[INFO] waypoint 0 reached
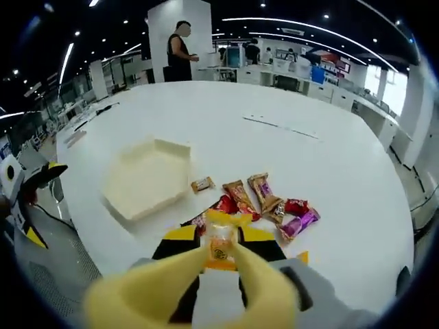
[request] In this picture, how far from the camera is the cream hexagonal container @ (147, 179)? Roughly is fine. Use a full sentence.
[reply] The distance from the camera to the cream hexagonal container @ (147, 179) comes out to 280 mm.
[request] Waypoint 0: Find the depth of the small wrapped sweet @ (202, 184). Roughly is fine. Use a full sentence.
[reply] Seen from the camera, the small wrapped sweet @ (202, 184) lies at a depth of 265 mm.
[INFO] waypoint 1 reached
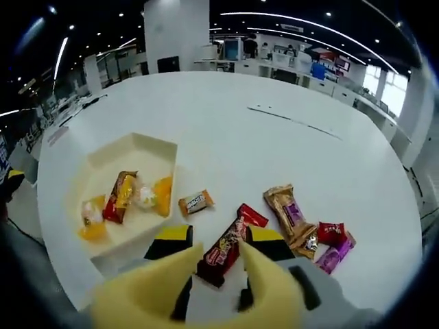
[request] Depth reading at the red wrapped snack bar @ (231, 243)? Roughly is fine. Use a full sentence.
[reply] The red wrapped snack bar @ (231, 243) appears at a camera distance of 125 mm.
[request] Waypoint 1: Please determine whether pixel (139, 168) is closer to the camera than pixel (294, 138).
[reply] Yes.
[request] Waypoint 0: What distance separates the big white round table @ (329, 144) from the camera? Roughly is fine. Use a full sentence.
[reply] The big white round table @ (329, 144) is at a depth of 364 mm.
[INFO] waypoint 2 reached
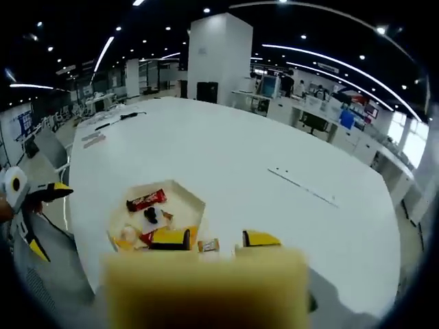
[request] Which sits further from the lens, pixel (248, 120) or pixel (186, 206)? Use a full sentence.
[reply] Between pixel (186, 206) and pixel (248, 120), the greater distance from the camera belongs to pixel (248, 120).
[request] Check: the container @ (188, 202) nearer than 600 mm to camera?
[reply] Yes.
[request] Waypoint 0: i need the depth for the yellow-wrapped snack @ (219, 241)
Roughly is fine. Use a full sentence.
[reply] Measured from the camera, the yellow-wrapped snack @ (219, 241) is 117 mm away.
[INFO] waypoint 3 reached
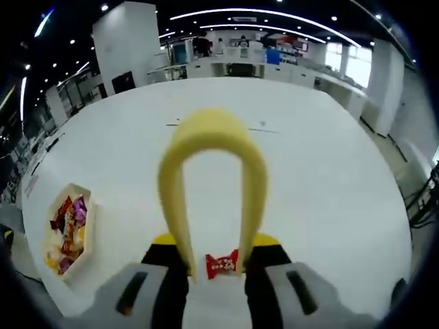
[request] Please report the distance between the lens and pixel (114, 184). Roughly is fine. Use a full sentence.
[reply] Pixel (114, 184) is at a depth of 237 mm.
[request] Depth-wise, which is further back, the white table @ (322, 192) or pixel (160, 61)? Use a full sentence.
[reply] Of the white table @ (322, 192) and pixel (160, 61), the more remote from the camera is pixel (160, 61).
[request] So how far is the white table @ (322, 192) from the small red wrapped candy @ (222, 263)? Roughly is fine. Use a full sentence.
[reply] The 3D distance between the white table @ (322, 192) and the small red wrapped candy @ (222, 263) comes to 195 mm.
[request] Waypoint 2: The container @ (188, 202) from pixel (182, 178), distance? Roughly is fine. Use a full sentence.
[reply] The estimated distance from pixel (182, 178) to the container @ (188, 202) is 105 mm.
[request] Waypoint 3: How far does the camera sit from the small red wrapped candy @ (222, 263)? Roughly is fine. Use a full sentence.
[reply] The z-distance from the camera to the small red wrapped candy @ (222, 263) is 131 mm.
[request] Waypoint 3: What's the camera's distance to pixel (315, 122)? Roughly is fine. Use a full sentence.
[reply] The camera depth at pixel (315, 122) is 355 mm.
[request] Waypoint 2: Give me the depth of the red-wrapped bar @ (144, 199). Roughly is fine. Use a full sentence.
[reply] From where the picture was taken, the red-wrapped bar @ (144, 199) is about 298 mm away.
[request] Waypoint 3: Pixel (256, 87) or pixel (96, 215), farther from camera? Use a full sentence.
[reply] Between pixel (96, 215) and pixel (256, 87), the one that lies farther from the camera is pixel (256, 87).
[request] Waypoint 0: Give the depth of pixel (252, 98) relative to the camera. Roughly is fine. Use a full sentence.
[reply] The distance from the camera to pixel (252, 98) is 652 mm.
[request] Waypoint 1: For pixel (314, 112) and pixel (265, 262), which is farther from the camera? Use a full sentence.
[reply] Of pixel (314, 112) and pixel (265, 262), the more distant from the viewpoint is pixel (314, 112).
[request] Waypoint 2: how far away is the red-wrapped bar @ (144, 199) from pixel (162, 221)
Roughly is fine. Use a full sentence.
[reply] The actual distance between pixel (162, 221) and the red-wrapped bar @ (144, 199) is close to 78 mm.
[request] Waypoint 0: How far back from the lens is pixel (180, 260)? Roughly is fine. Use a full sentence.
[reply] The distance from the camera to pixel (180, 260) comes out to 64 mm.
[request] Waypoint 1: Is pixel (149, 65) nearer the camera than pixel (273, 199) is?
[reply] No.
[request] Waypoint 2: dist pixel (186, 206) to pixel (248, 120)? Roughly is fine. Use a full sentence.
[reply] As the crow flies, pixel (186, 206) to pixel (248, 120) is 744 mm.
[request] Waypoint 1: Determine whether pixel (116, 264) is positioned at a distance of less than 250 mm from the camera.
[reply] Yes.
